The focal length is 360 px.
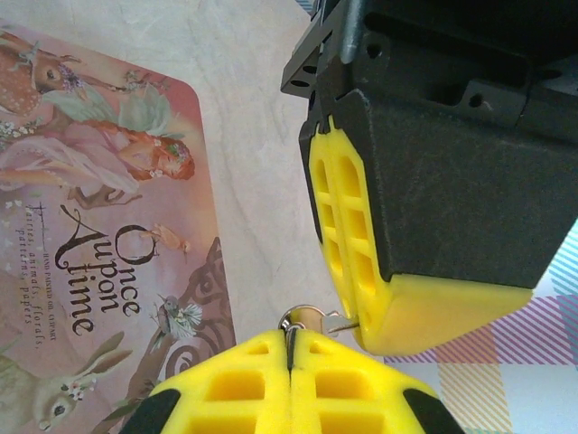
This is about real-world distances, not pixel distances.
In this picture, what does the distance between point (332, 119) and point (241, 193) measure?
360 millimetres

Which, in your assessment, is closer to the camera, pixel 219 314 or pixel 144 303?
pixel 144 303

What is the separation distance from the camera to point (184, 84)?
29.1cm

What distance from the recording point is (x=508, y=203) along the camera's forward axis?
73 millimetres

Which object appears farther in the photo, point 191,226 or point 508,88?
point 191,226

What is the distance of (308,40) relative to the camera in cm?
10.3

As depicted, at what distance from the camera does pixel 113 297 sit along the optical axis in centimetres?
21.0

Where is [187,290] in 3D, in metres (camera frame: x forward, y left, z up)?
(0.248, 0.068, -0.051)

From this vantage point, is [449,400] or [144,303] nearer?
[144,303]

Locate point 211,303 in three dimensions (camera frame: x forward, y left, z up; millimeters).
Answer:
(261, 54, -62)

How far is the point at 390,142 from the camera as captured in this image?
0.217 ft

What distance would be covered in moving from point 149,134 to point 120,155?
30 millimetres

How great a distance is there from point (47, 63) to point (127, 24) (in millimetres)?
190

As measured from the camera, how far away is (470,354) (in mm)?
535

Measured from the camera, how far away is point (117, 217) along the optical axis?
0.22 meters

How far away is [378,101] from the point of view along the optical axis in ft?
0.21

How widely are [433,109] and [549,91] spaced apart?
0.097ft

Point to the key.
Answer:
[307, 316]
